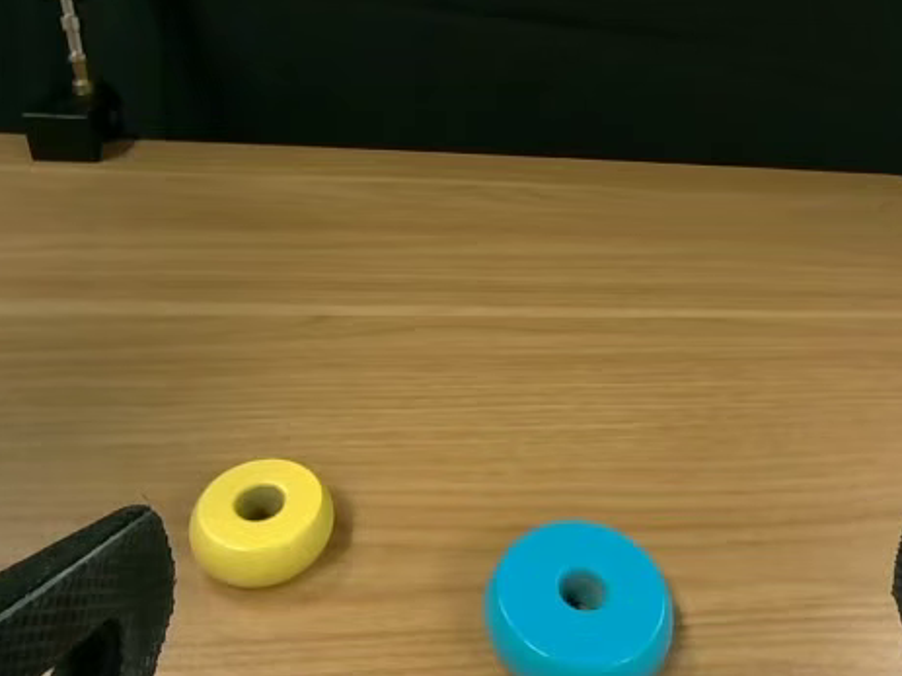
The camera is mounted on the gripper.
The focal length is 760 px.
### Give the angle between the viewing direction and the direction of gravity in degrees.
54

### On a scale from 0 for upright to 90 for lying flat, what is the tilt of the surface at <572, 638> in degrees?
89

